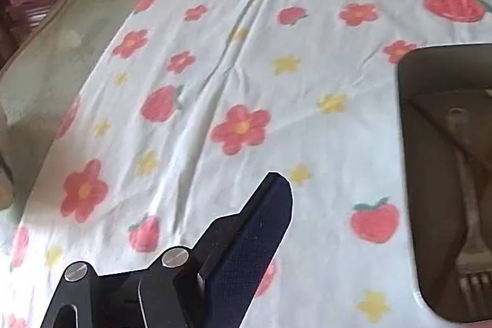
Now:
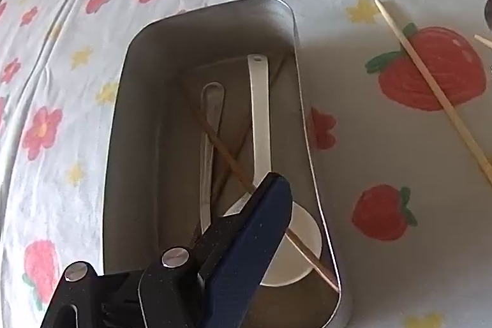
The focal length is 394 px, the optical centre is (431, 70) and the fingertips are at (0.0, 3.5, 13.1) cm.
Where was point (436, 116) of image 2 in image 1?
out of view
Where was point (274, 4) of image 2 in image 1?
out of view
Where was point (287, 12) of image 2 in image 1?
out of view
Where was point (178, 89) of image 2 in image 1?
[415, 109]
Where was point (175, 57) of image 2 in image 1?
[420, 81]
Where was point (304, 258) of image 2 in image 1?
out of view
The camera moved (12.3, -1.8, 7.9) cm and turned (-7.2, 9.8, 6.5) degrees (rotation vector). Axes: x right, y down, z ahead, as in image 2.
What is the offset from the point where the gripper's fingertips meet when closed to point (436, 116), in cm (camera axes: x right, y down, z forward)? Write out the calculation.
Match in image 1: out of view, so can't triangulate
Estimated depth ≈ 26.0 cm
Right of the camera = (x - centre x) * depth / focal length = (436 - 431) * 26.0 / 394 = 0.3 cm
Down from the camera = (y - centre y) * depth / focal length = (116 - 70) * 26.0 / 394 = 3.0 cm
From the fingertips = (right, down, depth) - fingertips = (0.3, 3.0, 26.0) - (0.0, 3.5, 13.1) = (0.3, -0.5, 12.9) cm
If I closed now, would that point be between the fingertips? no
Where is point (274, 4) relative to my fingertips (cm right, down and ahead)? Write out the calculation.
Match in image 1: out of view, so can't triangulate
Estimated depth ≈ 24.3 cm
Right of the camera ≈ -10.4 cm
Down from the camera ≈ -4.4 cm
From the fingertips = (right, down, depth) - fingertips = (-10.4, -4.4, 24.3) - (0.0, 3.5, 13.1) = (-10.4, -7.9, 11.2) cm
If I closed now, would that point be between the fingertips? no
